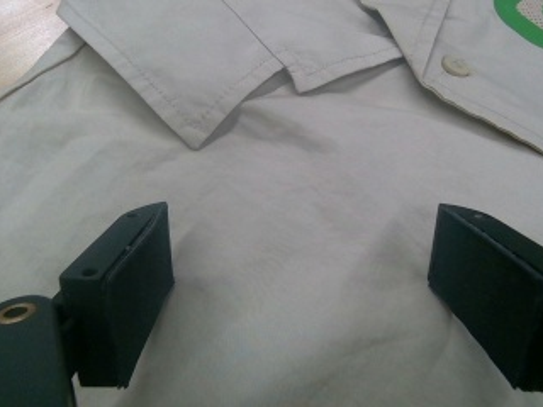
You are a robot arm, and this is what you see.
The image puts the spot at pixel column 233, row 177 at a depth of 0.114 m.
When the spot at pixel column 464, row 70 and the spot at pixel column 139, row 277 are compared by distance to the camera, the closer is the spot at pixel column 139, row 277.
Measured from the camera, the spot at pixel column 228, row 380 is 0.085 m away.
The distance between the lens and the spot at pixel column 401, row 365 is 0.087 m.
